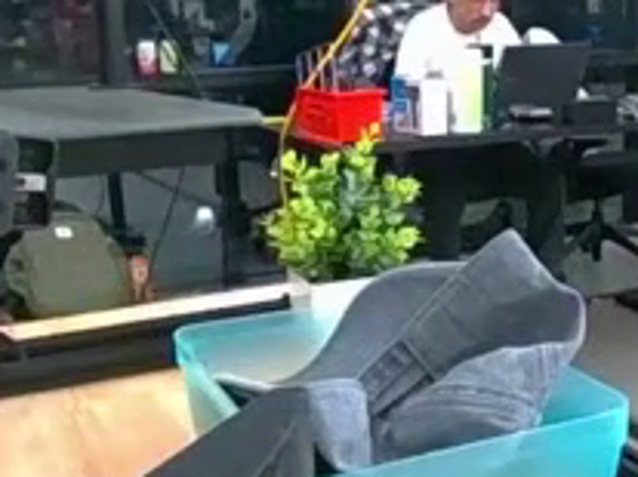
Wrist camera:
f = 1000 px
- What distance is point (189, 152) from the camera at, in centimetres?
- 127.1 cm
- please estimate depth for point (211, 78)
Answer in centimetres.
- 380.1 cm
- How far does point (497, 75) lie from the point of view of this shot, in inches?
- 111.4 in
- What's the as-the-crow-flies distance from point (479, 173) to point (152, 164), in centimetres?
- 217.3 cm
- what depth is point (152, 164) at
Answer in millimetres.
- 1253 mm
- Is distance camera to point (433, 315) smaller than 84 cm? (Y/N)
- Y
